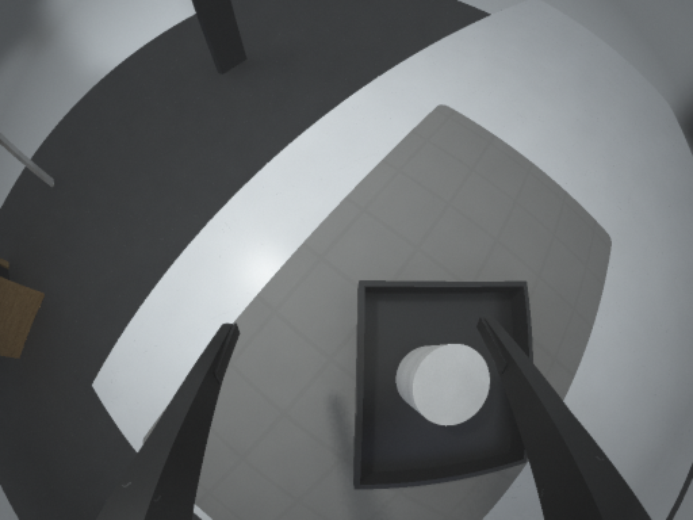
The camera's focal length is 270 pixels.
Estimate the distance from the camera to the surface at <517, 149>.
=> ~24.6 centimeters
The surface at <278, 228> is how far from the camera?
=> ~21.3 centimeters
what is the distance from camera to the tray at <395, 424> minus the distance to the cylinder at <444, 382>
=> ~3.5 centimeters
